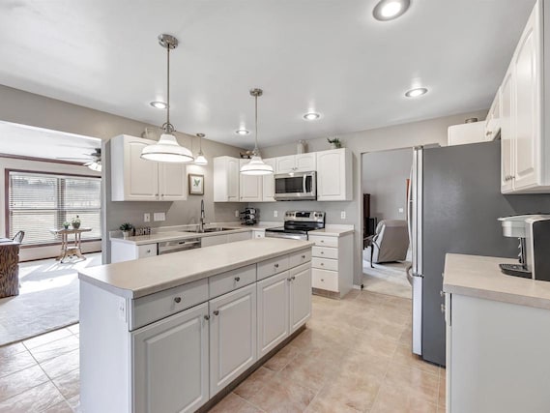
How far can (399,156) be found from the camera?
23.3ft

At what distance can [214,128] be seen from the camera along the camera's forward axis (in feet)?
12.9

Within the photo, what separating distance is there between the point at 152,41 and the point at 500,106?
2.54 metres

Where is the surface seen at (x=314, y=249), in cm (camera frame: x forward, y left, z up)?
(381, -59, -62)

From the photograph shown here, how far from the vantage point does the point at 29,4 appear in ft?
4.98

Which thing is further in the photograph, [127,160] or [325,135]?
[325,135]

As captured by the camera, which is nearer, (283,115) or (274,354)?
(274,354)

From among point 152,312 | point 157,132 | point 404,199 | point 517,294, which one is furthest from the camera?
point 404,199

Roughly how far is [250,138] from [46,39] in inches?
118

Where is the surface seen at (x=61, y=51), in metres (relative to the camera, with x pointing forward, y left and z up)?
(1.98, 1.60, 1.16)

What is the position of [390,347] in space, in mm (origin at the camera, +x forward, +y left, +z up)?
(2433, -1084, -1328)

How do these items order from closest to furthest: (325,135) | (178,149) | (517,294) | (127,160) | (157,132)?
(517,294) < (178,149) < (127,160) < (157,132) < (325,135)

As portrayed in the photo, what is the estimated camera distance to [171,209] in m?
4.08

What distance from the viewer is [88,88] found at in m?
2.59

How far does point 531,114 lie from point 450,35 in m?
0.96

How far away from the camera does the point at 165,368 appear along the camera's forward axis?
1.37 meters

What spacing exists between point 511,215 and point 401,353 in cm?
146

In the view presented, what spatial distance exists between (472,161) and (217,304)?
7.04 ft

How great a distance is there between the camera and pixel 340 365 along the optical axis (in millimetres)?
2173

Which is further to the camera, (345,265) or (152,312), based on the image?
(345,265)

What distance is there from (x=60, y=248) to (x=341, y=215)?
6936mm

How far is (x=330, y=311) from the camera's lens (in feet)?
10.6

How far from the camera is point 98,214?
7358mm
